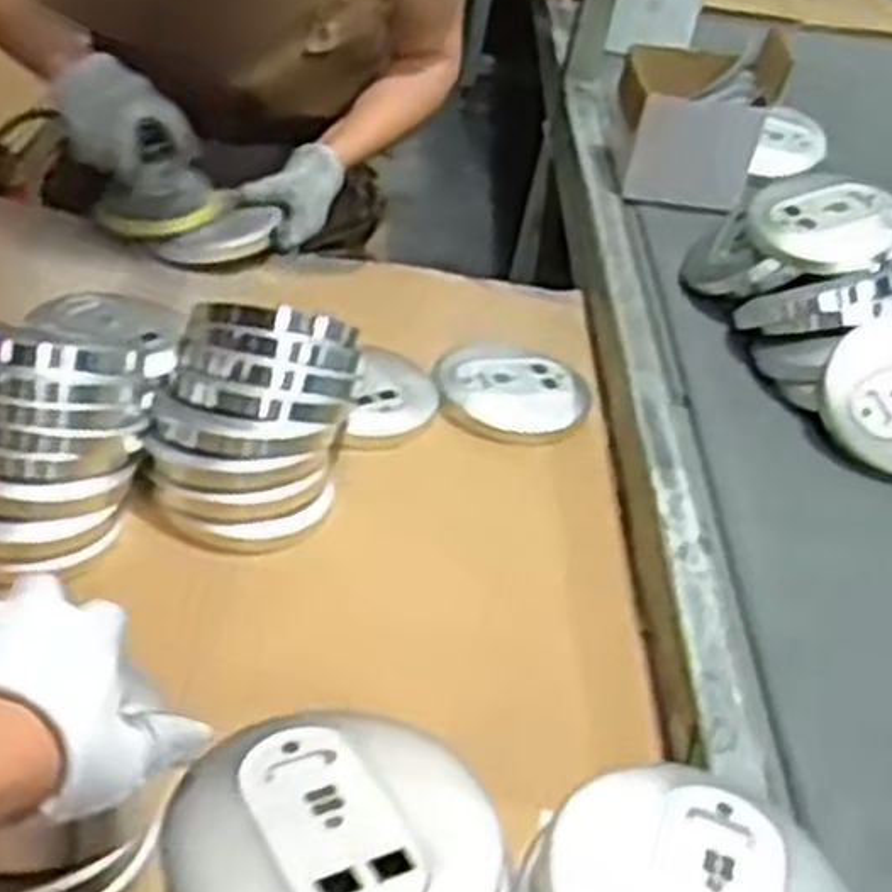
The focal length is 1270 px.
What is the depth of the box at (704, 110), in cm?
124.8
